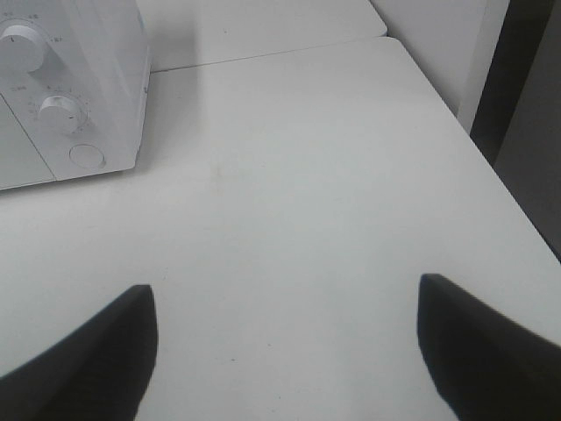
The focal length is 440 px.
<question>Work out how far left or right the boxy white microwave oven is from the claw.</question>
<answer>left 0.187 m</answer>
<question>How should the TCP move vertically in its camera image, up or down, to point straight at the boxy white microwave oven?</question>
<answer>up</answer>
